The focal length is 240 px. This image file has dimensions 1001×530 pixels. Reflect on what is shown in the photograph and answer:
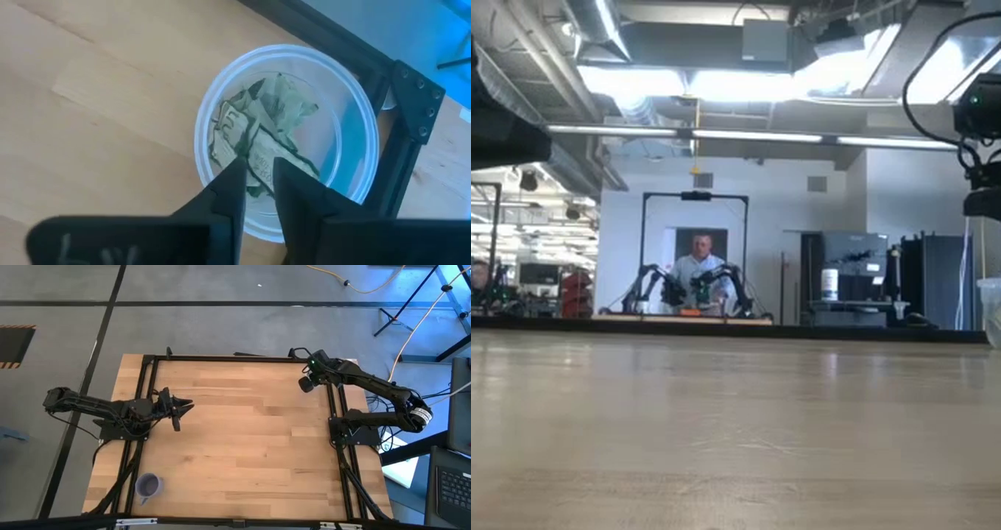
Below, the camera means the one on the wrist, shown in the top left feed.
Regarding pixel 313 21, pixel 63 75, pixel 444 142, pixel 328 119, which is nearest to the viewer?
pixel 328 119

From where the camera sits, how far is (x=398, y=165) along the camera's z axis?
0.722 feet

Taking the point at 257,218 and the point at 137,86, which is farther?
the point at 137,86

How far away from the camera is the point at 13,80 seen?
17.8cm

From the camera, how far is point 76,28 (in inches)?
7.49

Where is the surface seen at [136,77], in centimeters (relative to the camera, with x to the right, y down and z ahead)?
(-8.1, -4.4, 19.6)

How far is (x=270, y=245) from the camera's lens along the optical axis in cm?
20.6

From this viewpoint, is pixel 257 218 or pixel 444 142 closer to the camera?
pixel 257 218

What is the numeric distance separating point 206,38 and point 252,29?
0.045 meters

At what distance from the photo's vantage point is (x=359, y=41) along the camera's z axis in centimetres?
22.3

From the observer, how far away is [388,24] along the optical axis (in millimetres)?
1266

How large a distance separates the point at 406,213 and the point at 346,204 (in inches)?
9.27

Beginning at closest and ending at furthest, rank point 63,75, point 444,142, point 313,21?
1. point 63,75
2. point 313,21
3. point 444,142

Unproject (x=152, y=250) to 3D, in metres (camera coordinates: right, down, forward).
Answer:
(-0.012, 0.018, 0.035)

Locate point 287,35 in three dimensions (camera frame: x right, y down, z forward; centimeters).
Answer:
(5.1, -9.1, 22.7)

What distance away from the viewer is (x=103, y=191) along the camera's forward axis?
0.605 feet

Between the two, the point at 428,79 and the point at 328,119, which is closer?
the point at 328,119

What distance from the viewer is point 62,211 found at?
17.8cm

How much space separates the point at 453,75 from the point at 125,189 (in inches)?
69.66

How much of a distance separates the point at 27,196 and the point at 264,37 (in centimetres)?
23.1

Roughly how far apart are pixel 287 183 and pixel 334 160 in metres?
0.094

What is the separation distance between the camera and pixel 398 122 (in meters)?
0.225

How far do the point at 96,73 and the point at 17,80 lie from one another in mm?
55
